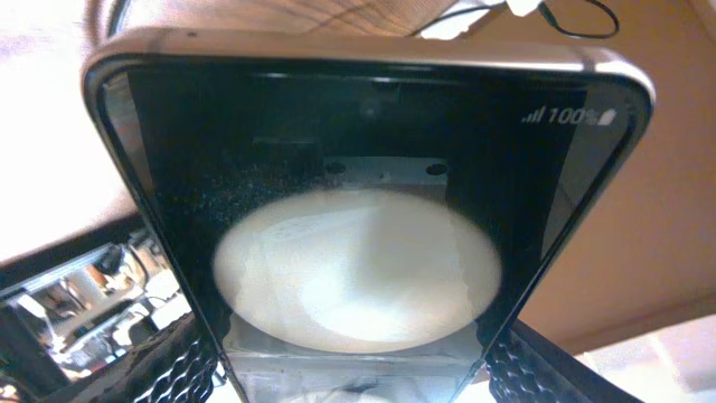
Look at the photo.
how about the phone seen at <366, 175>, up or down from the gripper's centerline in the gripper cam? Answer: Up.
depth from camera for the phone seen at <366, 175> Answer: Around 64 mm.
